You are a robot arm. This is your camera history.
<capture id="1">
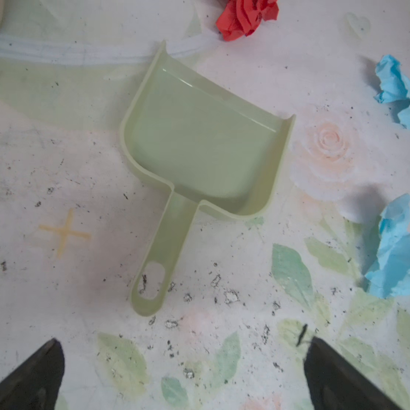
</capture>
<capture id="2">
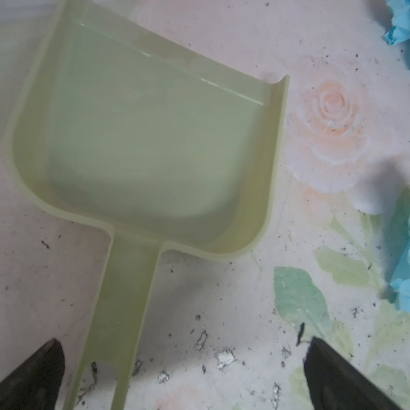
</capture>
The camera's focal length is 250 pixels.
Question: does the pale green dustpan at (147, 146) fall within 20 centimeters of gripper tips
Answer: Yes.

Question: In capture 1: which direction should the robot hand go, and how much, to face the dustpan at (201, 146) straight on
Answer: Right 1.5 centimeters, then up 4.2 centimeters.

